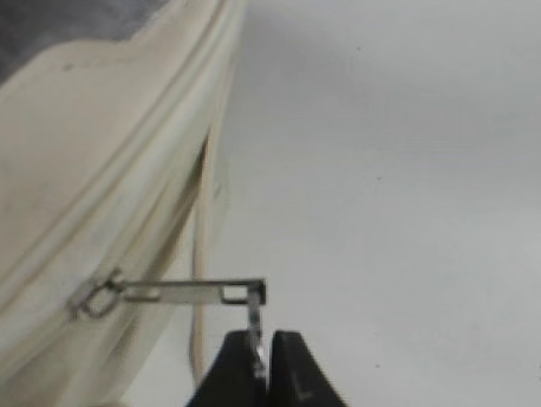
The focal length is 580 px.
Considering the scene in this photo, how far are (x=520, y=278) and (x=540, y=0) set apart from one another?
0.498 ft

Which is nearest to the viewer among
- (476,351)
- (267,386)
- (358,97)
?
(267,386)

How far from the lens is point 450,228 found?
0.25 metres

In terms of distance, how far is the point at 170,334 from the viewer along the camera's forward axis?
23.2 centimetres

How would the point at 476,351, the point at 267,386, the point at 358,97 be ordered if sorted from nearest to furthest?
the point at 267,386
the point at 476,351
the point at 358,97

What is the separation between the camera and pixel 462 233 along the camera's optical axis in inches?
9.73

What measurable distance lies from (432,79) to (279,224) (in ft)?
0.34

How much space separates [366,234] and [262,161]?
0.06 meters

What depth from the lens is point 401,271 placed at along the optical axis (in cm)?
23.9

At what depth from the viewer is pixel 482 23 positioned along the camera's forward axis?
296 mm

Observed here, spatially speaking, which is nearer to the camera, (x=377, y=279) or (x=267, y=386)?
(x=267, y=386)

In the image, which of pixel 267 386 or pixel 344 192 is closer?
pixel 267 386

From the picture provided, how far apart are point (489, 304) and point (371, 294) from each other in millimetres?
47

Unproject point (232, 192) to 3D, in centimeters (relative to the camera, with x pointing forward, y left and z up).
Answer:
(25.2, 1.7, 0.5)

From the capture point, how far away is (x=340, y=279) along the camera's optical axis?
0.774ft

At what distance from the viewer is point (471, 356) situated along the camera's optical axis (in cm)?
22.5

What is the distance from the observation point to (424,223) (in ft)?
0.81

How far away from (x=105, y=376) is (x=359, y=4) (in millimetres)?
214

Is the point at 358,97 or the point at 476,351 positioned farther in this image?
the point at 358,97

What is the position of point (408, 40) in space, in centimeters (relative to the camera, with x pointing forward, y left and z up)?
(29.0, -6.7, 7.9)

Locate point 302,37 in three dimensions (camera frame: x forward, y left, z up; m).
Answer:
(0.289, -0.016, 0.082)

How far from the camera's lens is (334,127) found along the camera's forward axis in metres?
0.27
